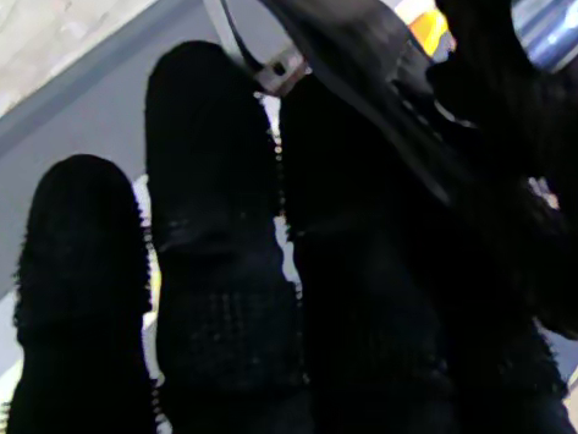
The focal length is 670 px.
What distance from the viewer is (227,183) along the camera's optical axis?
10.2 cm

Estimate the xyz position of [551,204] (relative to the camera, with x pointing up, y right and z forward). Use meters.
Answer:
(0.002, 0.040, 0.096)

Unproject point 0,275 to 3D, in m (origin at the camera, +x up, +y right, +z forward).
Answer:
(-0.033, -0.163, 0.413)

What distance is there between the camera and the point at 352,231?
0.339 ft

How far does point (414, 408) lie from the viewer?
9.5 cm

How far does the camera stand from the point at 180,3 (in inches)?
19.19

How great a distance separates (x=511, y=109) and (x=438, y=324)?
3.5 centimetres

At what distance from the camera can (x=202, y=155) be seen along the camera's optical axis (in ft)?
0.336

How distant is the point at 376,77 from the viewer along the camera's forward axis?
0.324ft

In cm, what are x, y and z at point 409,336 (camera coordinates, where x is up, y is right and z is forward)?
(-1.8, 1.9, 10.0)

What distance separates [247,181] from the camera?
4.05 inches

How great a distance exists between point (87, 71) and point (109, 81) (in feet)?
0.048

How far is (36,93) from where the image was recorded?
1.472 feet

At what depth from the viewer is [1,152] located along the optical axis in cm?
43.6
